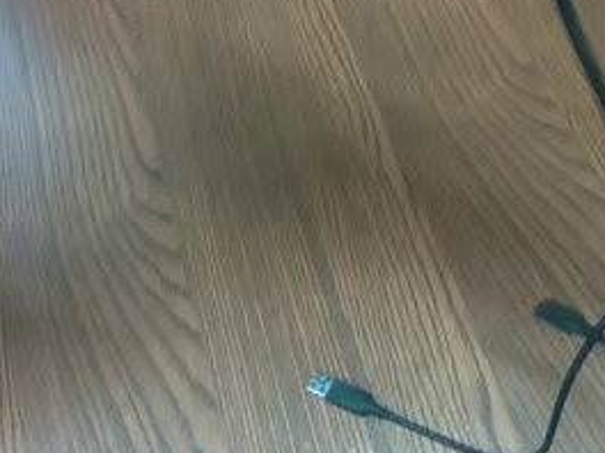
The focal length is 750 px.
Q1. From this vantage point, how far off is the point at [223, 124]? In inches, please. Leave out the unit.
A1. 22.5

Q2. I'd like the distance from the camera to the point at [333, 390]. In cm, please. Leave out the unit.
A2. 45.3

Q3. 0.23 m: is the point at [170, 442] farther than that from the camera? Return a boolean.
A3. True

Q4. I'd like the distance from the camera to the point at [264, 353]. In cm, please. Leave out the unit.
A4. 47.6

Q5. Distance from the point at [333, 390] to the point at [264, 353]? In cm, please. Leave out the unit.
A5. 5.2

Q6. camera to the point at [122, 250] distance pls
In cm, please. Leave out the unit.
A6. 53.4

